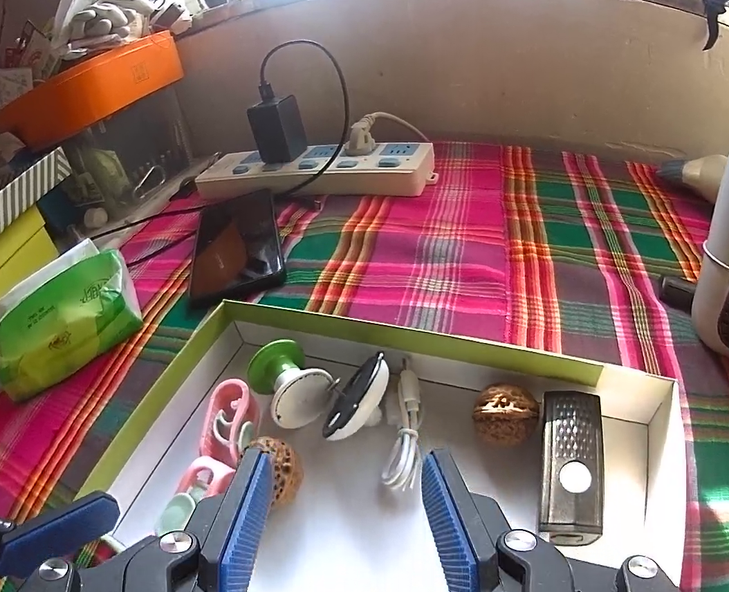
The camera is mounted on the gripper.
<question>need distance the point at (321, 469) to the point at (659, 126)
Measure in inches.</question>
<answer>20.1 in or so.</answer>
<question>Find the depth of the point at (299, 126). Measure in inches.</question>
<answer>The depth is 16.7 in.</answer>
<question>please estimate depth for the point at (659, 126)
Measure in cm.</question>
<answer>That's 38.6 cm.</answer>
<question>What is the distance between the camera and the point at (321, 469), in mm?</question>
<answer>Roughly 184 mm from the viewpoint.</answer>
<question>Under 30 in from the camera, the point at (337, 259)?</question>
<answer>yes</answer>
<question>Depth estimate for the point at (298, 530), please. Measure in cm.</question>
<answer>Roughly 16.2 cm.</answer>
